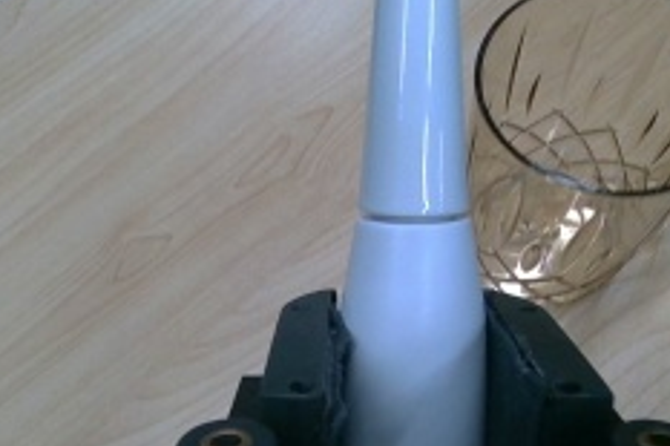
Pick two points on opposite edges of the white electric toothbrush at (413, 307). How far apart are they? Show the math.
Actual size ≈ 2.1 cm
Edge pixels: (343, 307), (481, 308)
Size in the image = √((481 - 343)² + (308 - 307)²) = 138 px
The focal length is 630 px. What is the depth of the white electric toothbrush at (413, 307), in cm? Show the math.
Distance from the camera = focal length × actual size / size in the image = 630 × 2.1 / 138 = 9.6 cm
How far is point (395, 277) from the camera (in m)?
0.090
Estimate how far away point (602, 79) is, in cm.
22.6
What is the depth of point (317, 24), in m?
0.323
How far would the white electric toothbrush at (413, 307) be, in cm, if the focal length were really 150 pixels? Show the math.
Distance from the camera = focal length × actual size / size in the image = 150 × 2.1 / 138 = 2.3 cm
